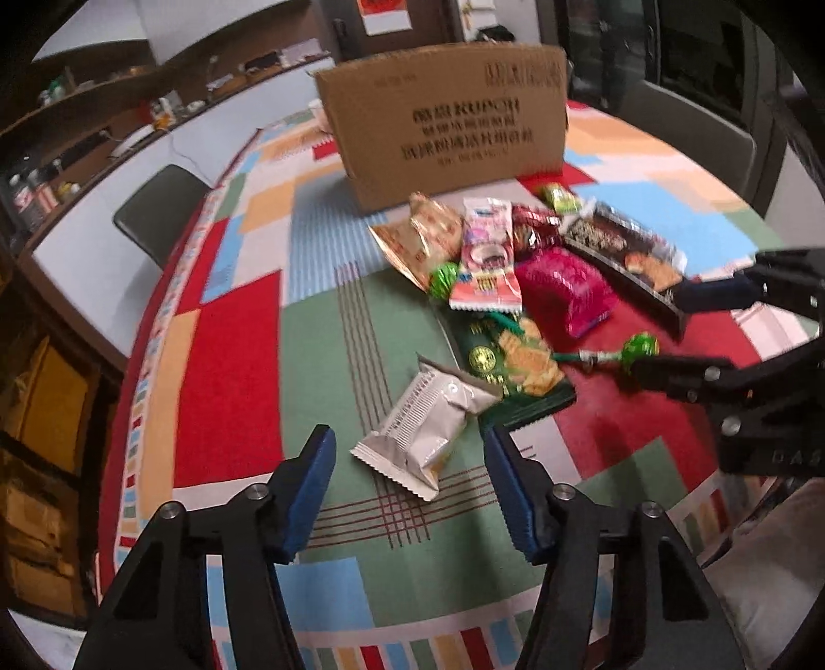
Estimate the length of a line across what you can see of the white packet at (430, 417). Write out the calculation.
Actual span ~ 6.0 cm
Opposite edges: (390, 479), (460, 371)
Span in pixels = sqrt((460 - 390)**2 + (479 - 371)**2) = 129 px
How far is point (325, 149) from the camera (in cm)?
46.1
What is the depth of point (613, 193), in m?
0.25
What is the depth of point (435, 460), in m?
0.13
